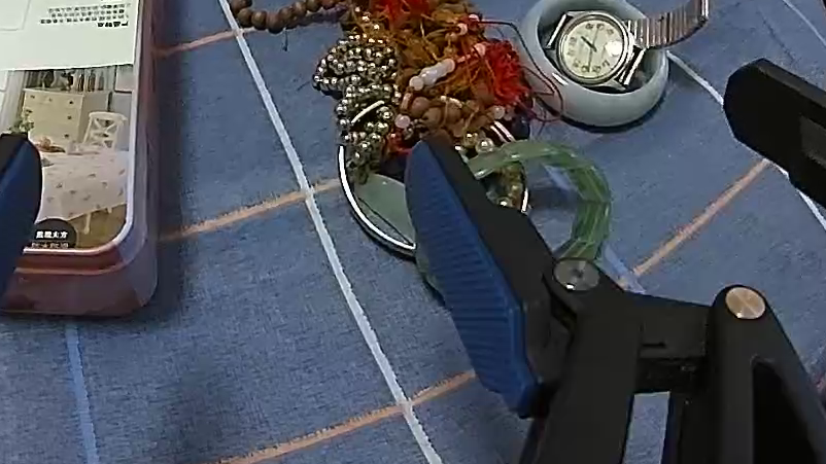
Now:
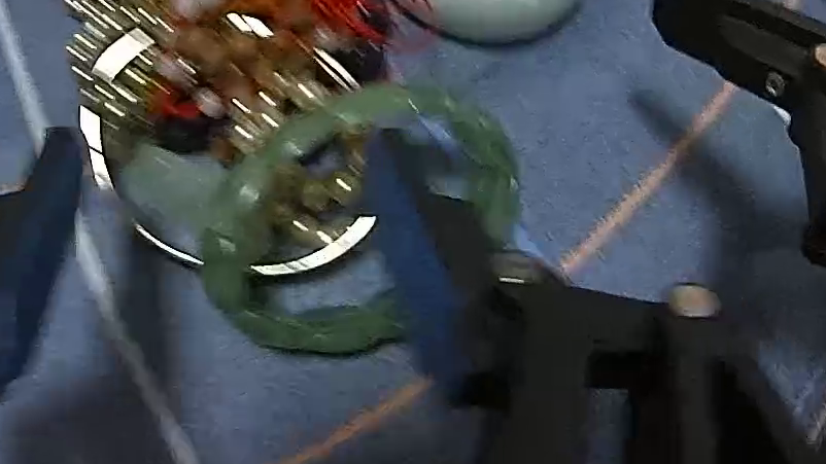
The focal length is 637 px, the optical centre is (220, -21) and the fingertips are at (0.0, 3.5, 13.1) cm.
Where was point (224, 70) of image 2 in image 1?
[436, 127]
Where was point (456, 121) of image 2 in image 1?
[575, 169]
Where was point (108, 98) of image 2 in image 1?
[359, 139]
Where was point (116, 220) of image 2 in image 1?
[349, 222]
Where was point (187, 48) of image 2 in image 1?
[415, 112]
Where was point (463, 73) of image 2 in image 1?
[577, 145]
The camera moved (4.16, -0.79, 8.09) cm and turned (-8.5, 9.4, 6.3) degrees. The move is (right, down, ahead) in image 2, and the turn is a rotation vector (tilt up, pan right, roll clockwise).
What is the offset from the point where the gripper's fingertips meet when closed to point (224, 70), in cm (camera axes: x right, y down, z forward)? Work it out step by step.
Same point in image 1: (436, 127)
Lens distortion: too large to triangulate
Estimated depth ≈ 14.1 cm
Right of the camera = (x - centre x) · depth / focal length = (224 - 220) · 14.1 / 637 = 0.1 cm
Down from the camera = (y - centre y) · depth / focal length = (70 - (-21)) · 14.1 / 637 = 2.0 cm
From the fingertips = (right, down, depth) - fingertips = (0.1, 2.0, 14.1) - (0.0, 3.5, 13.1) = (0.1, -1.5, 1.0) cm
Would closing now pinch that exact spot? maybe
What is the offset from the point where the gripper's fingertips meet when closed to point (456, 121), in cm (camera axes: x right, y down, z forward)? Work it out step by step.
Same point in image 1: (575, 169)
Lens distortion: too large to triangulate
Estimated depth ≈ 12.7 cm
Right of the camera ≈ 5.0 cm
Down from the camera ≈ 3.0 cm
From the fingertips = (right, down, depth) - fingertips = (5.0, 3.0, 12.7) - (0.0, 3.5, 13.1) = (5.0, -0.5, -0.4) cm
Would closing now pinch that exact spot? no
